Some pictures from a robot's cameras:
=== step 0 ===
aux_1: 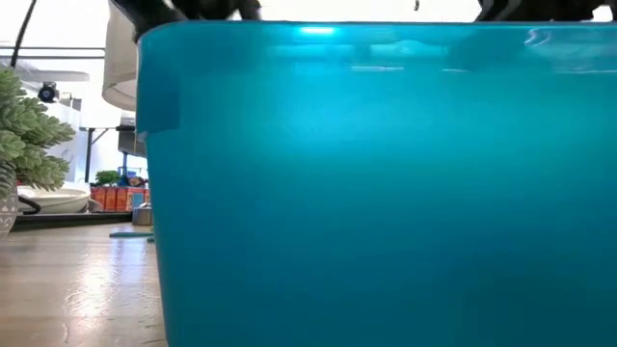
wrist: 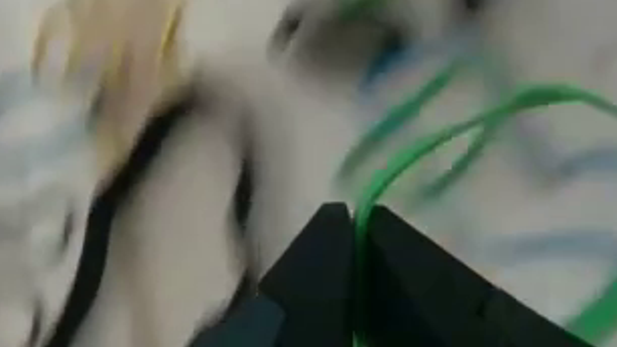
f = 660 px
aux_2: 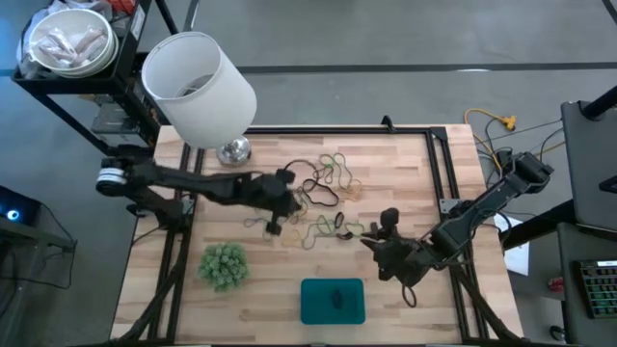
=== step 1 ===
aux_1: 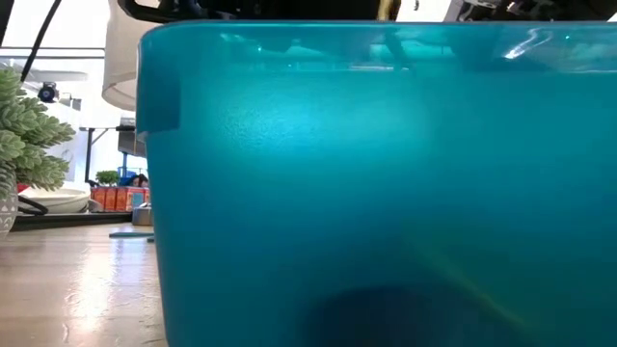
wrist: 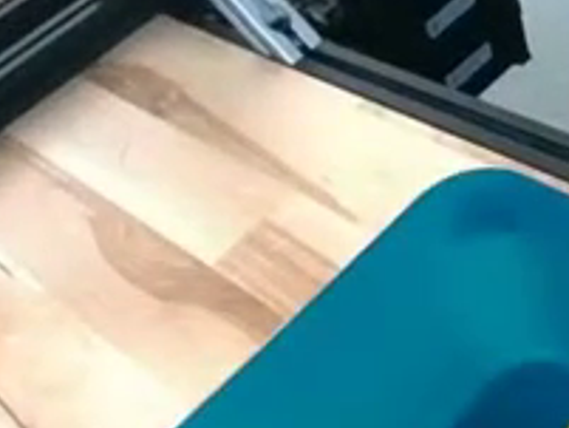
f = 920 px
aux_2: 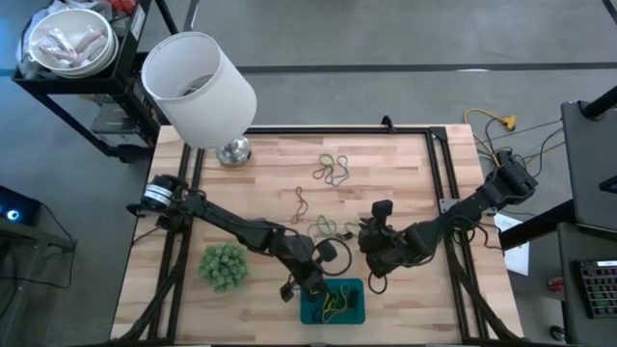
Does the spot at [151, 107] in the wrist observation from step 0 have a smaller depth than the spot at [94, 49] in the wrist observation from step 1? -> yes
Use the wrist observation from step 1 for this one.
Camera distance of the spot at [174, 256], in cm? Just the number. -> 36.5
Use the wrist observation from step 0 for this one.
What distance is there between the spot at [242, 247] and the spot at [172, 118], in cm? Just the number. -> 7.1
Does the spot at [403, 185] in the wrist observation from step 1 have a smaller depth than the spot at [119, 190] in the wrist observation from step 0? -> no
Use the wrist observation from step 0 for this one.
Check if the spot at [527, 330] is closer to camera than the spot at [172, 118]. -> yes
